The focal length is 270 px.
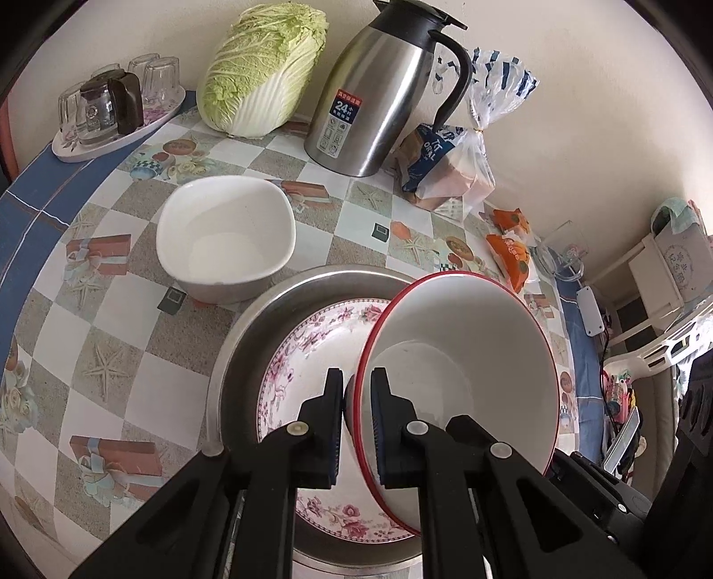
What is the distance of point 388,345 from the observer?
5.56 inches

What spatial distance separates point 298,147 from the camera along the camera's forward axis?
1.141ft

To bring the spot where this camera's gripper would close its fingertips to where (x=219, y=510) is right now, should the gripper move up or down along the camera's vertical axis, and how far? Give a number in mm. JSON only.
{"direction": "down", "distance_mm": 17}

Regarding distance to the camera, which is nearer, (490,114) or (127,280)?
(127,280)

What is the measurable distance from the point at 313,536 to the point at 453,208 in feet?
1.36

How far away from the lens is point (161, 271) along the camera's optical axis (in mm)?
201

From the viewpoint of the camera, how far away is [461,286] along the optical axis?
4.67 inches

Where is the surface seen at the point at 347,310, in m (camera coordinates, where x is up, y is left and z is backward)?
(-0.003, 0.005, -0.196)

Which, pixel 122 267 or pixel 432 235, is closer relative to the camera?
pixel 122 267

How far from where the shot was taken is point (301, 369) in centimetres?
18.0

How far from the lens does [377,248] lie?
12.09 inches

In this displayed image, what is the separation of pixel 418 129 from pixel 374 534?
1.503 ft

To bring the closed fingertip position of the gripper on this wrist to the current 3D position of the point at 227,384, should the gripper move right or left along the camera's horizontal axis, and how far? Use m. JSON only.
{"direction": "left", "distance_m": 0.072}

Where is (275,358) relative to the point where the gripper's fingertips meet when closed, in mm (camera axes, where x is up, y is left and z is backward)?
(4, 47, -25)

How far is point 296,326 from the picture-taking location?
0.17 m

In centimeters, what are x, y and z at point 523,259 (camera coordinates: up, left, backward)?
(7.4, -26.6, -36.8)

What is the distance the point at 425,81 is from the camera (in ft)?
0.82

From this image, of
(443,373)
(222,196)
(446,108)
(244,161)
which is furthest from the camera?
(244,161)

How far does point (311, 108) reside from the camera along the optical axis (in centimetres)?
37.8

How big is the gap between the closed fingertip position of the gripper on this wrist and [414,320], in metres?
0.04

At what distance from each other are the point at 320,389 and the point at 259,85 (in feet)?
1.07

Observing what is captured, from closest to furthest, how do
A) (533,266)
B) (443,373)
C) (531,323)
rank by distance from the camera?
(531,323) < (443,373) < (533,266)

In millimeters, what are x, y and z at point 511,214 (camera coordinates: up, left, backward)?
(173, -294, -433)

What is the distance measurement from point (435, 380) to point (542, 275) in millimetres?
478

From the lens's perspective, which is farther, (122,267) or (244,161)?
(244,161)

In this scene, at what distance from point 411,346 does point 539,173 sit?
516 mm

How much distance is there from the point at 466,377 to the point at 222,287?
16.5 cm
